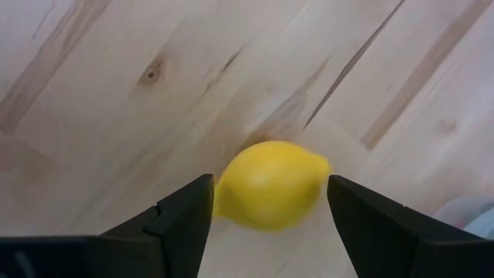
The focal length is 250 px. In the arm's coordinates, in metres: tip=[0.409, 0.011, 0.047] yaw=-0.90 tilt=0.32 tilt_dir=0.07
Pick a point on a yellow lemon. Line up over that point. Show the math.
Yellow lemon: pixel (270, 184)
Where the gripper would land: (265, 178)
Error right in the picture ≈ 0.002 m
Error up in the picture ≈ -0.002 m
Picture right, in the arm's axes = (cos(yaw), sin(yaw)) = (cos(-0.90), sin(-0.90)) = (0.622, -0.783)
Picture up, in the arm's axes = (-sin(yaw), cos(yaw)) = (0.783, 0.622)
Move = error right × picture right + error up × picture up = 0.002 × (0.622, -0.783) + (-0.002) × (0.783, 0.622) = (0.000, -0.003) m
Goal = tip + move = (0.409, 0.011) + (0.000, -0.003) = (0.409, 0.008) m
Length of the move = √(0.000² + (-0.003)²) = 0.003 m
Lined up before the move (within 0.02 m)? 0.003 < 0.02, so yes
